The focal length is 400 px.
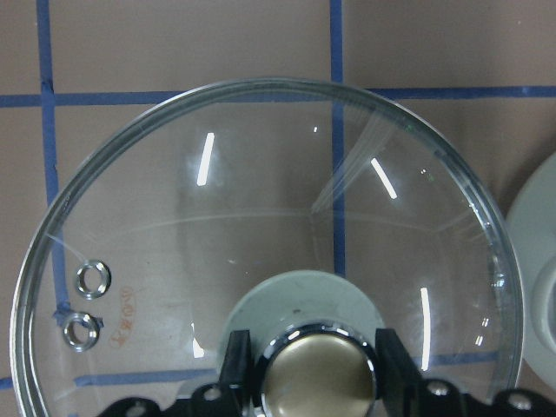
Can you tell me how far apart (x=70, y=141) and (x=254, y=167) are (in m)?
0.151

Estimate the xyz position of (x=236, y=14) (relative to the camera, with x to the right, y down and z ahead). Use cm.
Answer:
(-3.7, -15.9, 32.9)

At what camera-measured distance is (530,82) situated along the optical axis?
0.349 m

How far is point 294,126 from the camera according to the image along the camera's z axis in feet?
1.111

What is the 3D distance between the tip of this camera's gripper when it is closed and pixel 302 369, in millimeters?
25

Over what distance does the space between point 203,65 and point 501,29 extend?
0.255 m

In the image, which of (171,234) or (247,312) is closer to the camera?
(247,312)

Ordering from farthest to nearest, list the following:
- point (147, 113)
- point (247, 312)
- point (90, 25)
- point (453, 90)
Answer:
1. point (453, 90)
2. point (90, 25)
3. point (147, 113)
4. point (247, 312)

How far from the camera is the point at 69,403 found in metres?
0.349

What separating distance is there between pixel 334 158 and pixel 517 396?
10.09 inches

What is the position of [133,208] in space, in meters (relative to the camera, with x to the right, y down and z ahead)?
(-0.125, 0.001, 0.338)

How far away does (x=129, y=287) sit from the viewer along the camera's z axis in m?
0.344

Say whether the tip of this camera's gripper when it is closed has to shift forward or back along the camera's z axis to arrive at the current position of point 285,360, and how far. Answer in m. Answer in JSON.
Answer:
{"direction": "back", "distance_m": 0.024}

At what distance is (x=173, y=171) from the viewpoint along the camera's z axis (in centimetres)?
33.6

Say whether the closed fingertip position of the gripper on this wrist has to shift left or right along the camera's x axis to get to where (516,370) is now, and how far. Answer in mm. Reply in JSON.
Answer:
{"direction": "right", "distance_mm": 115}

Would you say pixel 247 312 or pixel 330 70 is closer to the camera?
pixel 247 312

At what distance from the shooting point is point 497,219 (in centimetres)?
20.7

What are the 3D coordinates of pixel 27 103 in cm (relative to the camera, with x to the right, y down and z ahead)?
(-20.7, -8.5, 32.6)

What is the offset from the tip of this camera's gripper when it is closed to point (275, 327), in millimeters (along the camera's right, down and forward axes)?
(-14, -15, -14)

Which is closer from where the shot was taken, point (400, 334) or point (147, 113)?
point (147, 113)

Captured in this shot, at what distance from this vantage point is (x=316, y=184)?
345mm

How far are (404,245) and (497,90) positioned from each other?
15.6cm

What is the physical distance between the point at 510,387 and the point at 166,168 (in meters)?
0.286

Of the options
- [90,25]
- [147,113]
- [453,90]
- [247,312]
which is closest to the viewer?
[247,312]

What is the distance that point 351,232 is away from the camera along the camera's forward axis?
13.78 inches

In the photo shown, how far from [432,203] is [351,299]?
21.4 cm

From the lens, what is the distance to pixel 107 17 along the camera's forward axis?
0.324 metres
